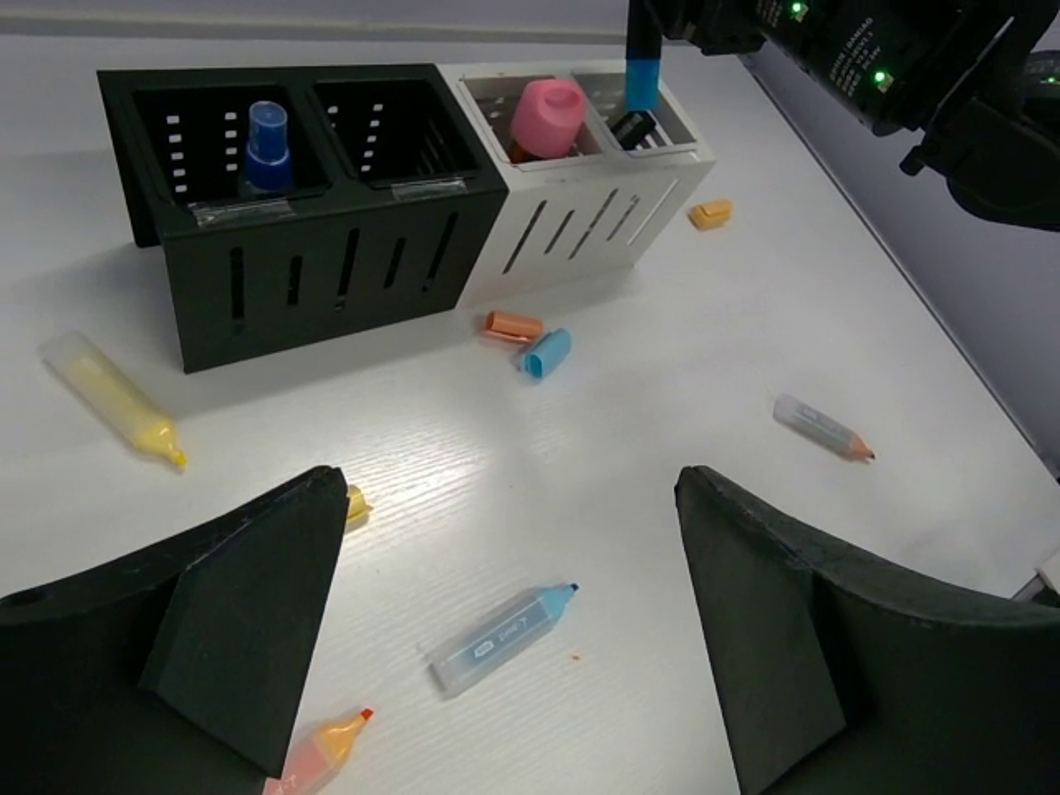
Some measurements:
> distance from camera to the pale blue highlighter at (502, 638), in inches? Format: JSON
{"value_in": 14.8}
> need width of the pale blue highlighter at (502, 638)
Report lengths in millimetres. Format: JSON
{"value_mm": 29}
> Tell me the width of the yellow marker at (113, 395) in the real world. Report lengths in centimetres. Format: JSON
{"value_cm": 2.6}
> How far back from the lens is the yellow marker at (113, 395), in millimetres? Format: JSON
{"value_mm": 363}
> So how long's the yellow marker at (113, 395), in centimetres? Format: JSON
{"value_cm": 10.5}
